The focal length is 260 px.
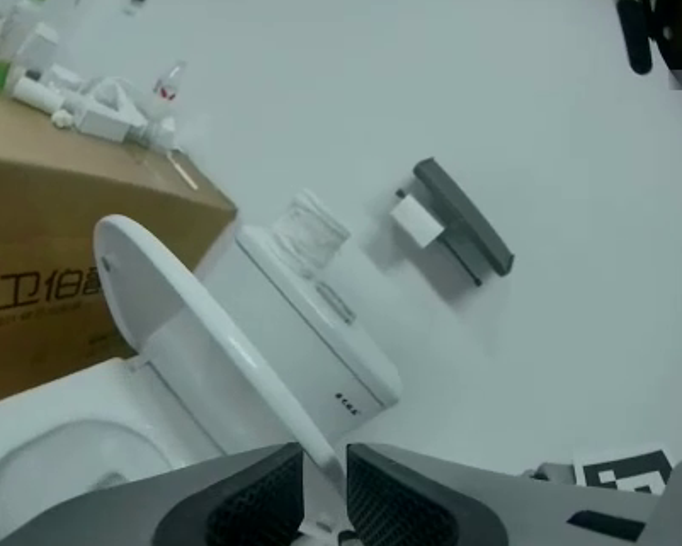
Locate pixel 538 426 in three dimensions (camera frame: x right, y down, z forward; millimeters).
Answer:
(564, 399, 545)

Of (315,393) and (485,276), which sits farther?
(485,276)

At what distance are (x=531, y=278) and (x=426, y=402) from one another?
40.5cm

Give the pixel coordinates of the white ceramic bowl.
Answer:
[28,465]

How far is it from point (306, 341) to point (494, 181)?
1.796 feet

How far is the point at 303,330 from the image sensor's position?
0.354m

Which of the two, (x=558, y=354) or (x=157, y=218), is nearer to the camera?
(x=157, y=218)

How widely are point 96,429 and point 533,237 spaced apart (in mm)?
899

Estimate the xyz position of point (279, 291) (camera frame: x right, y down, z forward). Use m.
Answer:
(-0.087, 0.026, 0.361)

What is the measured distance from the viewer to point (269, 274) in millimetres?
364

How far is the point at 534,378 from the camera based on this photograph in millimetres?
551

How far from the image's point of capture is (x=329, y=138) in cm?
61.8

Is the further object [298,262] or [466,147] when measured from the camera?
[466,147]

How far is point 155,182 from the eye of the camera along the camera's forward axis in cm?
41.6

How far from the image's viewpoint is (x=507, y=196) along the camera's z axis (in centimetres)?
55.0

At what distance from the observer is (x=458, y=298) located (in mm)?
588

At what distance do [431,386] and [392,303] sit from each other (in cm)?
23.9

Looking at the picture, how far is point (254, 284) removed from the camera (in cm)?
36.9
